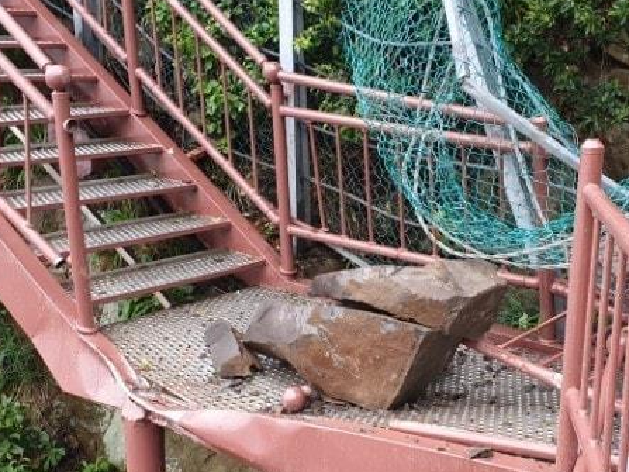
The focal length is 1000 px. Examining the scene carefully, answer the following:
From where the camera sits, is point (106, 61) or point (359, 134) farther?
point (106, 61)

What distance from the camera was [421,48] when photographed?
13.9 ft

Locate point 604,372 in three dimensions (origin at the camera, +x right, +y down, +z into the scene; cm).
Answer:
(63, 30, 212)

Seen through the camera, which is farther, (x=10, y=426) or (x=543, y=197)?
(x=10, y=426)

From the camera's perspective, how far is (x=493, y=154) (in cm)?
423

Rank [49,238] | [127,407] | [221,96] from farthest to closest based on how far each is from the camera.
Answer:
[221,96]
[49,238]
[127,407]

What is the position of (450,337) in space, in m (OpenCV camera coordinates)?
(0.48, 0.35, 3.44)

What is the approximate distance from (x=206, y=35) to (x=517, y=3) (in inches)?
58.3

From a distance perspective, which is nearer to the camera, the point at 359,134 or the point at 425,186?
the point at 425,186

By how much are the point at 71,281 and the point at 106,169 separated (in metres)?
1.28

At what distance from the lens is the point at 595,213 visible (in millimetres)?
1991

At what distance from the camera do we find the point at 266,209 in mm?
4584

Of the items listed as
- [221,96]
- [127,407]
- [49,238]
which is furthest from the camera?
[221,96]

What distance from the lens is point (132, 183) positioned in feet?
16.2

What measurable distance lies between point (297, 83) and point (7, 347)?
8.27 ft

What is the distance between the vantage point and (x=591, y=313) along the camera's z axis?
2.20 meters

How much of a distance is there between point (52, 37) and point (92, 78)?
0.33m

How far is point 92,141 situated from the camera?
520 cm

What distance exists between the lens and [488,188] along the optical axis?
4.39 meters

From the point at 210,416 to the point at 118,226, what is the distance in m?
1.48

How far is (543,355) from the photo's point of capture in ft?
12.6

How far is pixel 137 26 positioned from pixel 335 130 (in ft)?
5.08

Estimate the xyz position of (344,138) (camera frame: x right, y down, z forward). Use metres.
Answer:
(0.15, -0.48, 4.97)
